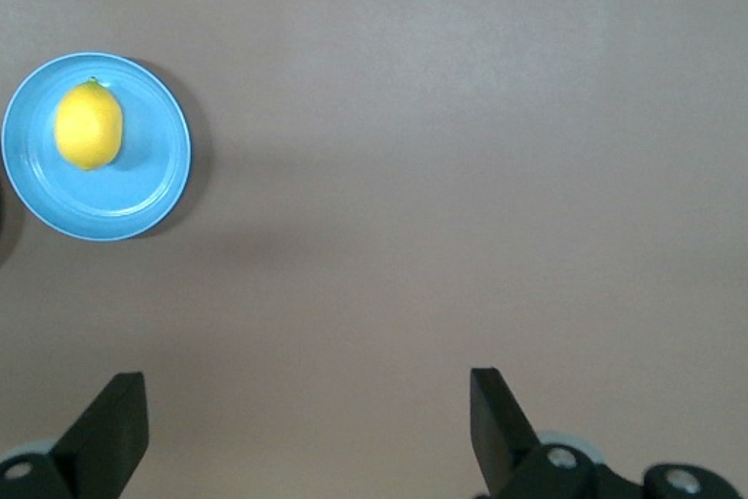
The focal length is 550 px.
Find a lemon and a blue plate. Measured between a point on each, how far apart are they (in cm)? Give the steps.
Lemon: pixel (88, 117), depth ~ 52.7 cm
Blue plate: pixel (113, 202), depth ~ 59.5 cm
Difference across the image ~ 8.5 cm
Depth difference = 59.5 - 52.7 = 6.8 cm
Distance = sqrt(difference across the image**2 + depth difference**2) = sqrt(8.5**2 + 6.8**2) = 10.9 cm
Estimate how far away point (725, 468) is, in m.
0.65
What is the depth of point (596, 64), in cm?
57.8
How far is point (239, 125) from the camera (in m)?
0.59
